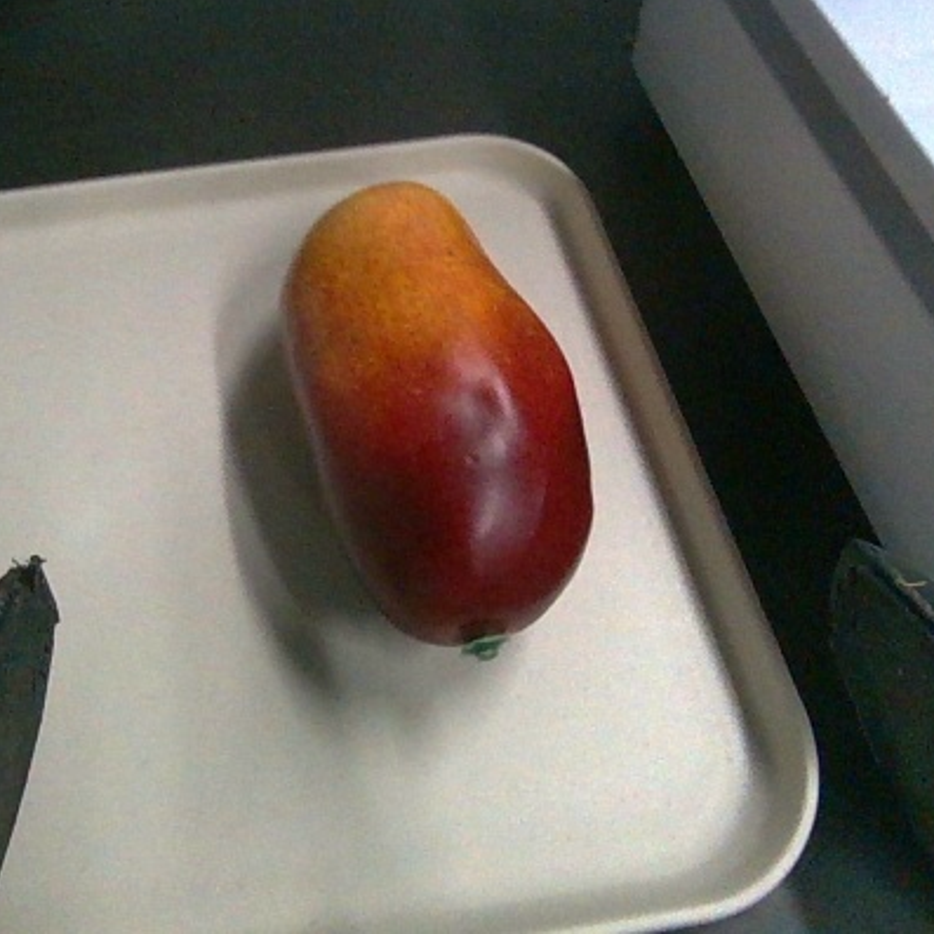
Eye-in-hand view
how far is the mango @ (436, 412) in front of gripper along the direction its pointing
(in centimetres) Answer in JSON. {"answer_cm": 8.3}
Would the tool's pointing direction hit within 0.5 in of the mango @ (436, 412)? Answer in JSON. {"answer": false}
